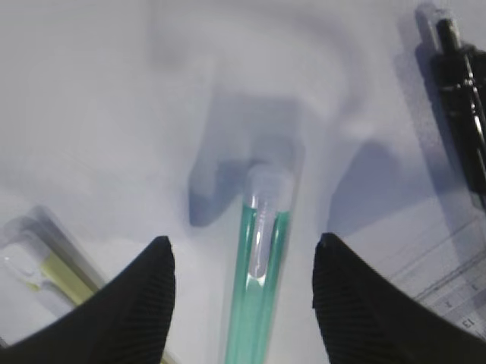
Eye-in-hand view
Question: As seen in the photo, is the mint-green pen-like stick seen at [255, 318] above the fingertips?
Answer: No.

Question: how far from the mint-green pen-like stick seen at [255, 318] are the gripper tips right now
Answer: Around 36 millimetres to the mint-green pen-like stick seen at [255, 318].

